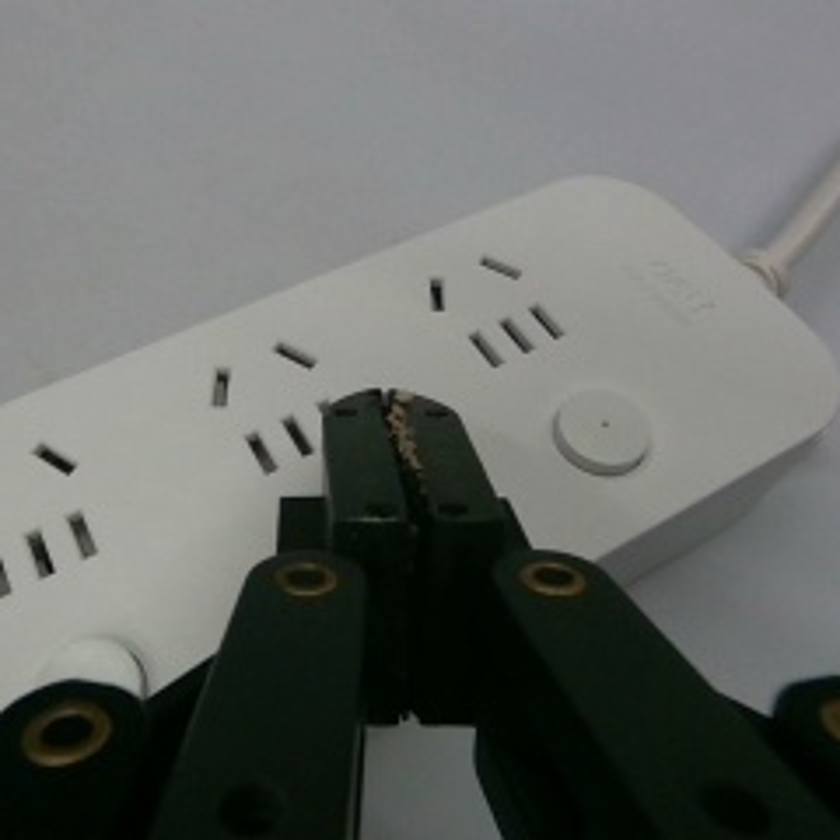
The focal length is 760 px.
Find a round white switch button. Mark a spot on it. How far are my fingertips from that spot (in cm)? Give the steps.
Where the fingertips would meet: at (377, 478), depth ≈ 11.2 cm
Round white switch button: at (600, 421), depth ≈ 11.6 cm
Forward = object depth − fingertip depth = 11.6 − 11.2 = 0.4 cm
Right of the fingertips ≈ 3.5 cm
Down from the fingertips ≈ -0.8 cm
Total distance = √(forward² + right² + down²) = √(0.4² + 3.5² + (-0.8)²) = 3.6 cm
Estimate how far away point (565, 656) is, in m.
0.06
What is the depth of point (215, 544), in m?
0.11
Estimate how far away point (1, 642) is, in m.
0.10
